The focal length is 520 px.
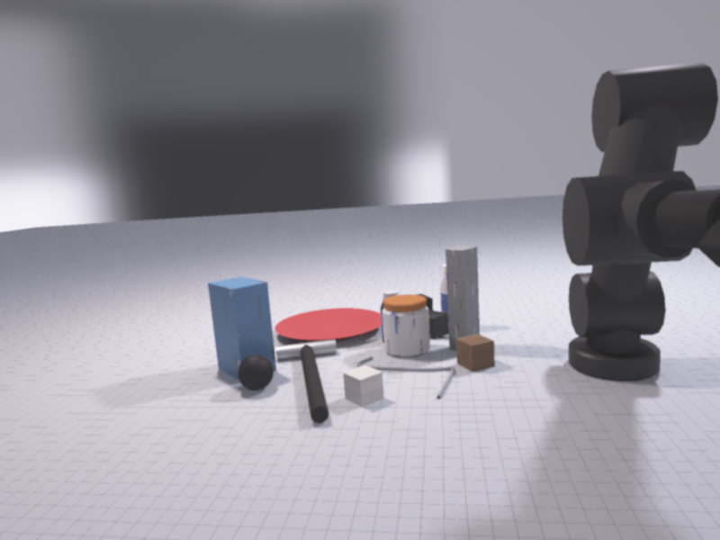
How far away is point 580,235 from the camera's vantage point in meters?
0.571

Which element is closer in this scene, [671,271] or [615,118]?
[615,118]

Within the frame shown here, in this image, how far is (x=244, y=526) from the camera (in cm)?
50.3

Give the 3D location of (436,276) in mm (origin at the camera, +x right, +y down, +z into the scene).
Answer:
(237, 21, 1619)

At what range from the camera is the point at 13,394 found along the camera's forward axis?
0.887 metres

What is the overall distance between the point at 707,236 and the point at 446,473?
13.56 inches

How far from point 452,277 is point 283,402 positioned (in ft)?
1.196

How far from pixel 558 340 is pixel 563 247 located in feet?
3.764

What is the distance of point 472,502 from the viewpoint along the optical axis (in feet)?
1.690

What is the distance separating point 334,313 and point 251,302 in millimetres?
370

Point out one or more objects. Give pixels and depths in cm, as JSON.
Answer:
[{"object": "box", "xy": [240, 321], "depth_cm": 85.5}, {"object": "hammer", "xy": [310, 373], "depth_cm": 82.0}, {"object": "jar", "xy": [406, 326], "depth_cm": 91.2}, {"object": "plate", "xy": [328, 324], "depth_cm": 116.1}]

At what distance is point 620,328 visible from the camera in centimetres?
77.4

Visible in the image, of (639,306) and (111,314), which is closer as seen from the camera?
(639,306)

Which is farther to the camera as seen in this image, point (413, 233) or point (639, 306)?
point (413, 233)

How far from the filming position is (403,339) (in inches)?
36.12

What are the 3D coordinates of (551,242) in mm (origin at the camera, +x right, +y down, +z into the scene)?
(788, -113, 2142)

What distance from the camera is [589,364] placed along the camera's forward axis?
0.787 meters

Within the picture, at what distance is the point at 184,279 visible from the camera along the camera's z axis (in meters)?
1.886
